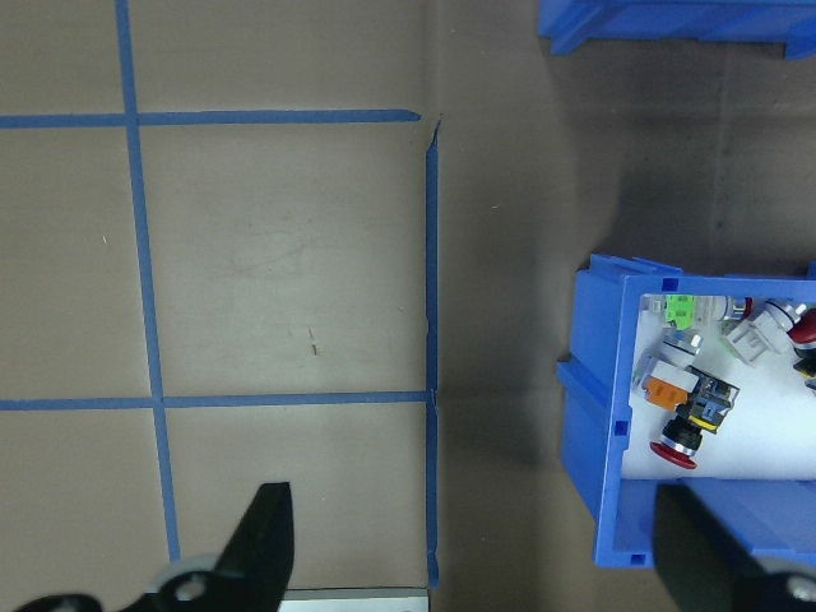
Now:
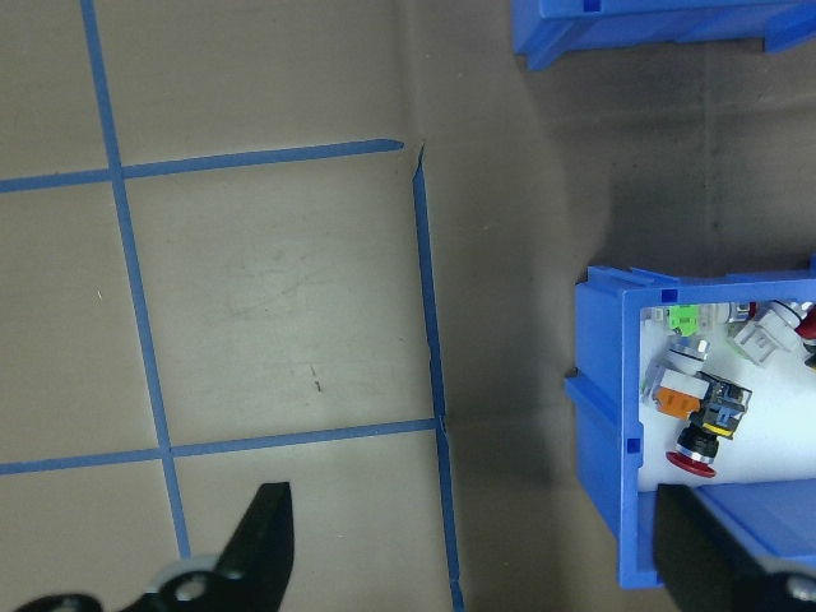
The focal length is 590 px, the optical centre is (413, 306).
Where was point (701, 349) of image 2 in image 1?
[694, 344]
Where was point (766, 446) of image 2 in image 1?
[747, 446]
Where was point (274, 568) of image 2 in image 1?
on the gripper
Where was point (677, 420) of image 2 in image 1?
[664, 411]
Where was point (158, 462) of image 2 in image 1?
[149, 411]
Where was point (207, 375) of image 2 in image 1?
[205, 329]
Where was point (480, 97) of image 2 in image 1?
[500, 76]
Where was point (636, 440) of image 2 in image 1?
[624, 423]
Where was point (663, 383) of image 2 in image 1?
[654, 373]
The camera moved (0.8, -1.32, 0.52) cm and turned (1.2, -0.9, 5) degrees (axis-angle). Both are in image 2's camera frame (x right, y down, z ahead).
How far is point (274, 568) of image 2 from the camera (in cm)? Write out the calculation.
Match in image 1: it moves with the camera, so can't triangulate
Estimated depth ~ 12.7 cm
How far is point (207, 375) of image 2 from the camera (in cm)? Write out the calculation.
Match in image 1: (205, 329)
Lens distortion: small
Without the rotation = (205, 329) rotated by (-1.2, 0.9, -5) degrees = (218, 359)
Shift in y = 359 - 375 = -16 px
Pixels from centre = 359 - 306 = 53 px
Depth = (focal length * move down - pixels from centre * move ahead) / shift = (590 * (-1.32) - 53 * 0.52) / (-16) = (-778.8 - 27.56) / (-16) = -806.36 / (-16) = 50.4 cm
